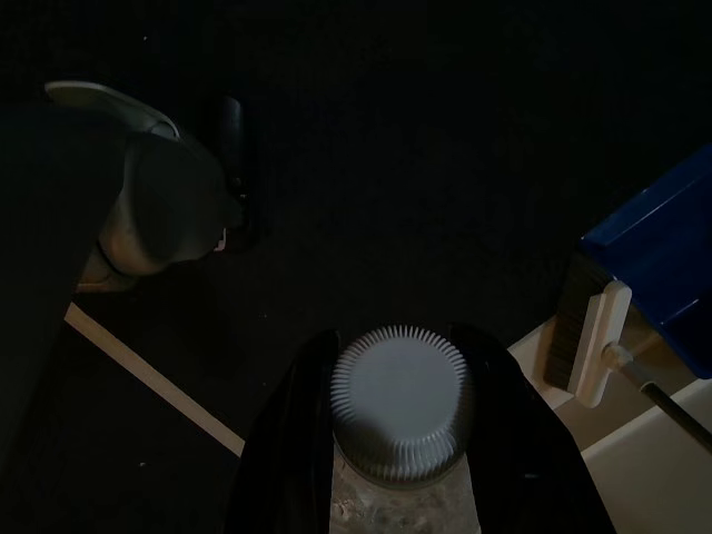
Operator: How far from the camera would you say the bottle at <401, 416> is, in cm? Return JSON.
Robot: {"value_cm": 8.1}
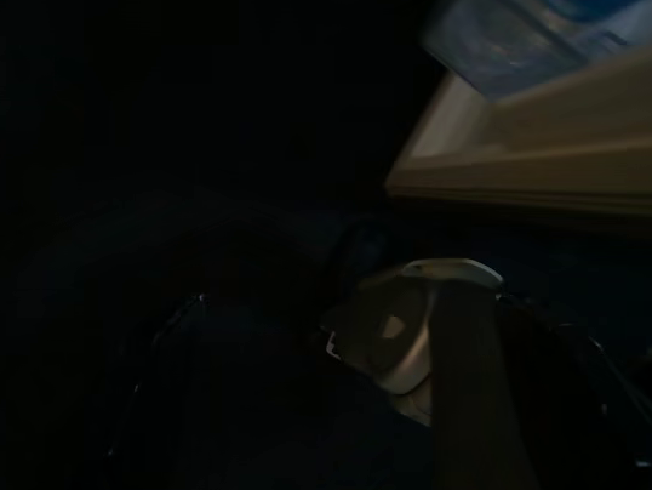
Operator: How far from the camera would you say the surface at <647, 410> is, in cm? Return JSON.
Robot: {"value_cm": 7.1}
